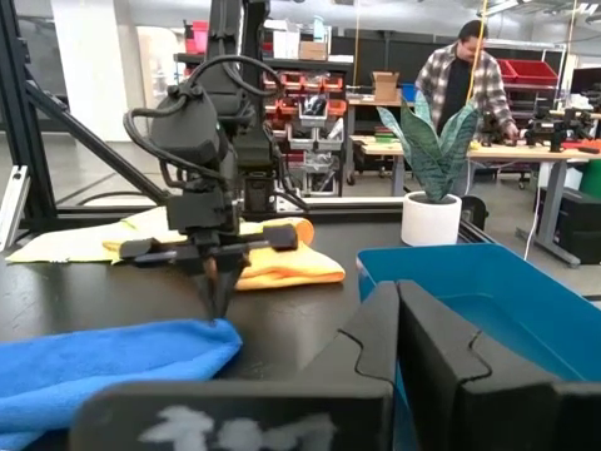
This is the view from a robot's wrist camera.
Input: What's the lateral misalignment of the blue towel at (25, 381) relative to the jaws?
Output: Close to 27.1 centimeters to the left.
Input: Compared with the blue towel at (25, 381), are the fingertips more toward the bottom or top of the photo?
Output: The fingertips are nearer the top of the photo than the blue towel at (25, 381).
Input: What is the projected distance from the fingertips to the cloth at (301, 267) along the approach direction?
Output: Approx. 36.7 centimeters.
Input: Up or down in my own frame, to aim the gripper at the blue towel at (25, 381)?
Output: Go down.
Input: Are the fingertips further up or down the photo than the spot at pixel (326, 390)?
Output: The fingertips are further up in the photo.
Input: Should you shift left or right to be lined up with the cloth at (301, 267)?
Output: Left!
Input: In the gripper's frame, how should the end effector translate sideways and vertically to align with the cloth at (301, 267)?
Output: Shift 7.9 centimeters to the left and 17.2 centimeters down.
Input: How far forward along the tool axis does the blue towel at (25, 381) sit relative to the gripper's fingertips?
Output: 15.8 centimeters.
